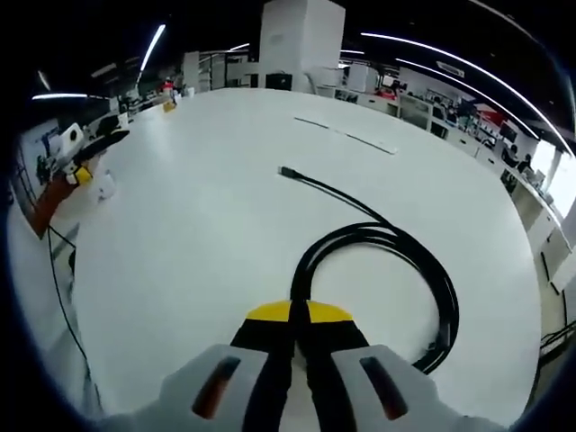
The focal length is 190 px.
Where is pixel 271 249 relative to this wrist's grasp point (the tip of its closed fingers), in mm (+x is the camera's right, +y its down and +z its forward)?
(-35, -30, 31)

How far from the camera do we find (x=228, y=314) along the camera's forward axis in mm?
114

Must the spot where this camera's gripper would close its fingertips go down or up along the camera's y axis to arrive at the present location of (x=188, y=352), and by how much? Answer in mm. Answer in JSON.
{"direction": "down", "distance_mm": 34}

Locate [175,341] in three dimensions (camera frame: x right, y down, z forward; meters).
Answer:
(-0.086, 0.085, 0.090)

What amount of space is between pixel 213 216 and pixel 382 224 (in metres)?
0.17

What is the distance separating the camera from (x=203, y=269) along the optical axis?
0.14 m

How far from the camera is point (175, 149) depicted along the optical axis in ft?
1.02

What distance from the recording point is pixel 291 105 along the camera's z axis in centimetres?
65.2

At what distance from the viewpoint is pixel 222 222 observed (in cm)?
17.7

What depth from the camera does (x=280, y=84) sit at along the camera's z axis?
7.883 feet

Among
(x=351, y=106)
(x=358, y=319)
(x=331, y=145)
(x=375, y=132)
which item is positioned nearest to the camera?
(x=358, y=319)

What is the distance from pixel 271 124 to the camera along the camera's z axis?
0.42 metres

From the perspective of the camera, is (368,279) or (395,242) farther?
(395,242)

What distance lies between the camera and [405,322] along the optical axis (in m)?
0.11

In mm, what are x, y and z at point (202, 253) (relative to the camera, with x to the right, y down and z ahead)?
(-85, 30, 148)

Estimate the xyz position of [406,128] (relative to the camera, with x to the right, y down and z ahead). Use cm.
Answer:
(44.6, -38.0, 63.2)

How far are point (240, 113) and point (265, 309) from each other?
23.64 inches

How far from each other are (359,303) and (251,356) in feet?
0.32

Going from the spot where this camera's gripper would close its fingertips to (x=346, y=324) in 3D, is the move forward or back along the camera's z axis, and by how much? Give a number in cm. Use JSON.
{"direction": "back", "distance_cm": 4.8}

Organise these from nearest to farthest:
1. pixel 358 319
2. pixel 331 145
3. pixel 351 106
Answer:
pixel 358 319, pixel 331 145, pixel 351 106

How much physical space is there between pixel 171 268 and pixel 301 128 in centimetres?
39.8

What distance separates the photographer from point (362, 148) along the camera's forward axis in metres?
0.35

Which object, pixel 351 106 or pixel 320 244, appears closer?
pixel 320 244

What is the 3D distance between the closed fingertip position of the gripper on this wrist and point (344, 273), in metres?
0.03

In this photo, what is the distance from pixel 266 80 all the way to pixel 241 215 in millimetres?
3217

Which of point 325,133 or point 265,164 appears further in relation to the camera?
point 325,133

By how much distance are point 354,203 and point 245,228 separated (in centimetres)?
12.4
